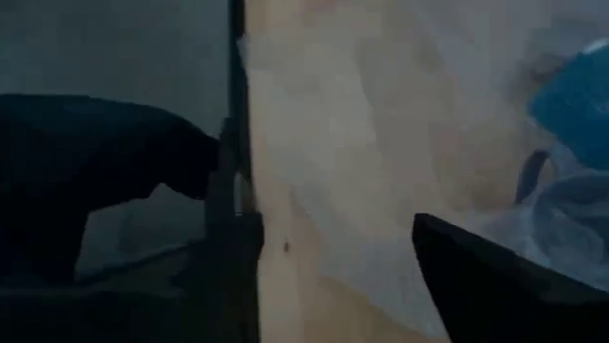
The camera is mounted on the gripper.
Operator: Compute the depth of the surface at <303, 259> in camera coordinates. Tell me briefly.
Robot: The surface at <303, 259> is at a depth of 25.0 cm.
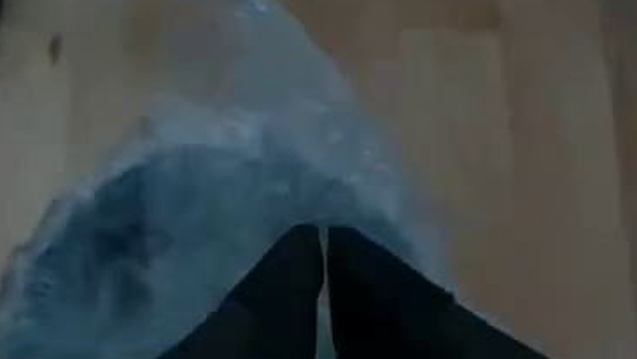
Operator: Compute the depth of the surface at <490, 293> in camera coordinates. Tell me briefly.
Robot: The surface at <490, 293> is at a depth of 21.9 cm.
